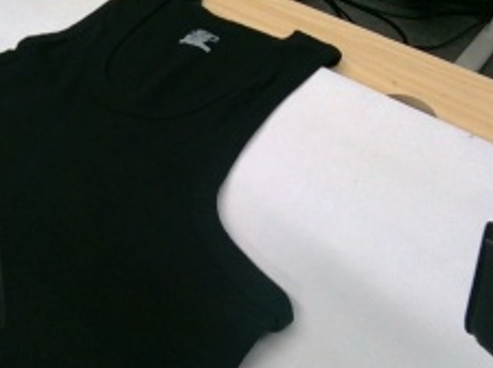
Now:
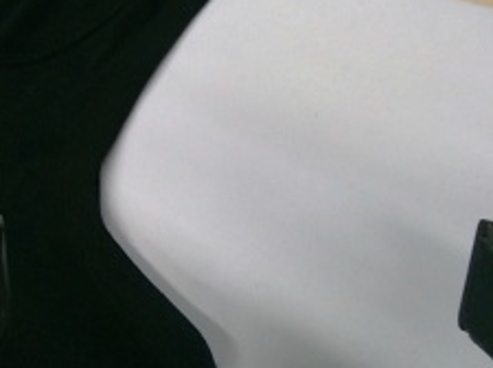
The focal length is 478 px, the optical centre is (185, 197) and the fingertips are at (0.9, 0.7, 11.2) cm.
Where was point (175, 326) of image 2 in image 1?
[268, 286]
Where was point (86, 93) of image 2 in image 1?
[205, 144]
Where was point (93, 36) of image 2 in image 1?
[207, 107]
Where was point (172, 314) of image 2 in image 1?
[265, 279]
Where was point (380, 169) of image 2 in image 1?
[394, 218]
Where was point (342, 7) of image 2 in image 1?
[374, 116]
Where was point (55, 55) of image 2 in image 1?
[182, 116]
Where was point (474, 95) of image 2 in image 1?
[453, 183]
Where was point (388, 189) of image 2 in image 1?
[399, 230]
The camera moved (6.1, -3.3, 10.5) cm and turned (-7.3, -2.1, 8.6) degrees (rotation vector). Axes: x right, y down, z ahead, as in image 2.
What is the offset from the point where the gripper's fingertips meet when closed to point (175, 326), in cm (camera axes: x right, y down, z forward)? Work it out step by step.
In image 1: (268, 286)
Lens distortion: small
Without the rotation = (268, 286) rotated by (7.3, 2.1, -8.6) degrees = (293, 210)
Shift in x = 293 − 175 = 118 px
Pixels from centre = 293 − 185 = 108 px
Depth = (focal length × move right − pixels from centre × move ahead) / shift = (478 × 6.1 − 108 × 10.5) / 118 = (2915.8 − 1134) / 118 = 1781.8 / 118 = 15.1 cm
Right of the camera = (x − centre x) × depth / focal length = (175 − 185) × 15.1 / 478 = -0.3 cm
Down from the camera = (y − centre y) × depth / focal length = (326 − 197) × 15.1 / 478 = 4.1 cm
From the fingertips = (right, down, depth) − fingertips = (-0.3, 4.1, 15.1) − (0.9, 0.7, 11.2) = (-1.2, 3.4, 3.9) cm
Is that point where the fingertips would close? no
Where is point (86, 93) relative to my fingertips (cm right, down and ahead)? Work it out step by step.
In image 1: (205, 144)
Lens distortion: small
Without the rotation = (205, 144) rotated by (7.3, 2.1, -8.6) degrees = (210, 77)
Shift in x = 210 − 86 = 124 px
Pixels from centre = 210 − 185 = 25 px
Depth = (focal length × move right − pixels from centre × move ahead) / shift = (478 × 6.1 − 25 × 10.5) / 124 = (2915.8 − 262.5) / 124 = 2653.3 / 124 = 21.4 cm
Right of the camera = (x − centre x) × depth / focal length = (86 − 185) × 21.4 / 478 = -4.4 cm
Down from the camera = (y − centre y) × depth / focal length = (93 − 197) × 21.4 / 478 = -4.7 cm
From the fingertips = (right, down, depth) − fingertips = (-4.4, -4.7, 21.4) − (0.9, 0.7, 11.2) = (-5.3, -5.4, 10.2) cm
Is that point where the fingertips would close? no
